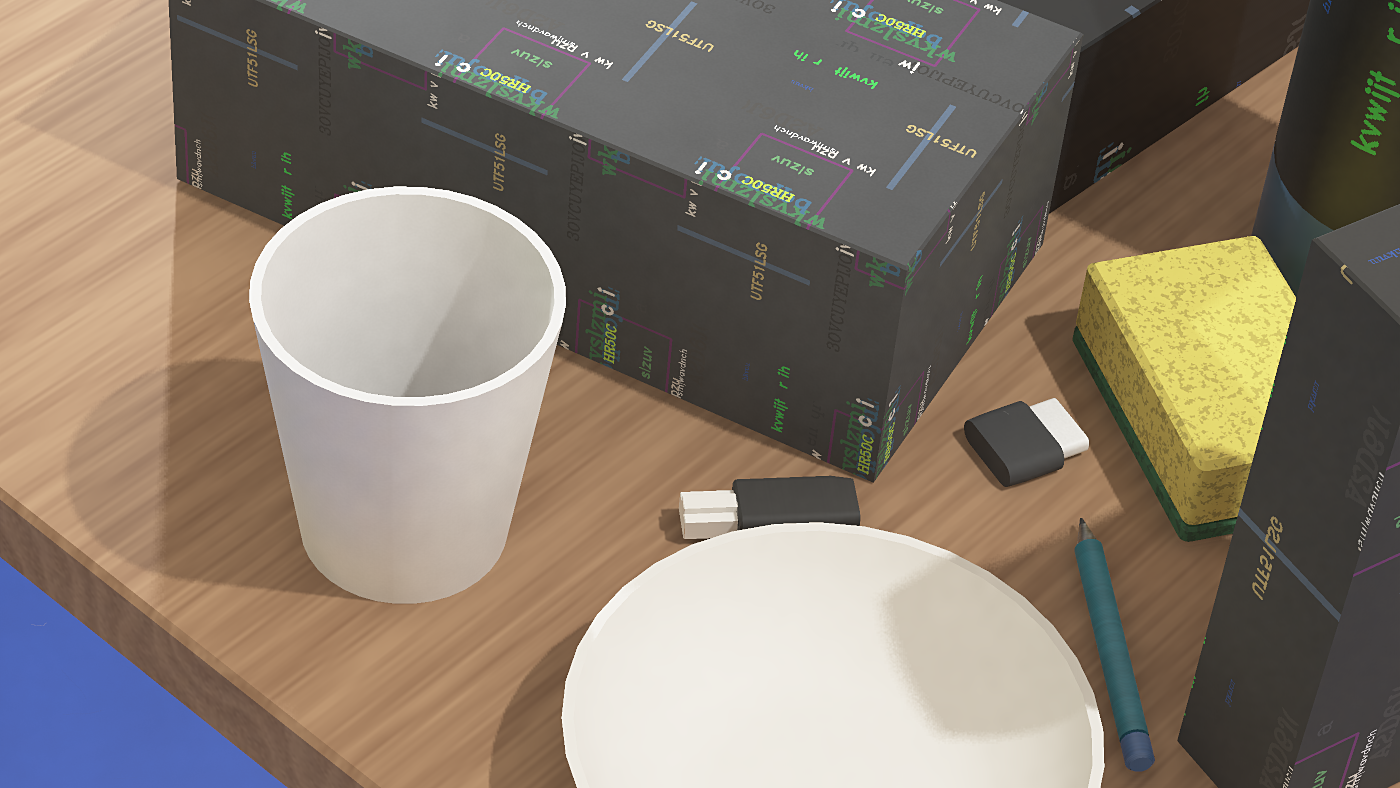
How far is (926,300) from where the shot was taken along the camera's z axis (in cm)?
95.7

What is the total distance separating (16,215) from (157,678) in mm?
166

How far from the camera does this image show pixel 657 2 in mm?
996

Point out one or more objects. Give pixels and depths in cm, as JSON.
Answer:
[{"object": "cup", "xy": [406, 333], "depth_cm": 95.2}, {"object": "plug", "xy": [769, 505], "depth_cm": 96.0}]

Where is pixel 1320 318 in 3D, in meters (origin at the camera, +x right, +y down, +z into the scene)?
(0.143, -0.017, 0.804)

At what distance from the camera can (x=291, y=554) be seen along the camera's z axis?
95.1 centimetres

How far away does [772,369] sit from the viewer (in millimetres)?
975

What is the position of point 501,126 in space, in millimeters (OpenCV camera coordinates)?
(-55, -74, 968)

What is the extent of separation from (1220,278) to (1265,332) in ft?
0.079

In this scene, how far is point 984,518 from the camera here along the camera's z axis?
3.212ft

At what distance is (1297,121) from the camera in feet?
3.318

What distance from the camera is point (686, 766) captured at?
0.904 metres

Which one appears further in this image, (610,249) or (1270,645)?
(610,249)

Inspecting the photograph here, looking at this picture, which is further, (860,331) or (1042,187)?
(1042,187)

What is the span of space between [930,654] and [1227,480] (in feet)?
0.336

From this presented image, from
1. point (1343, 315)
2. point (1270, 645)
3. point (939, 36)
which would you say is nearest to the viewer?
point (1343, 315)

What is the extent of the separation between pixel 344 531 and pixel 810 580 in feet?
0.408

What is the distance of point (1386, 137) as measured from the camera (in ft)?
3.225
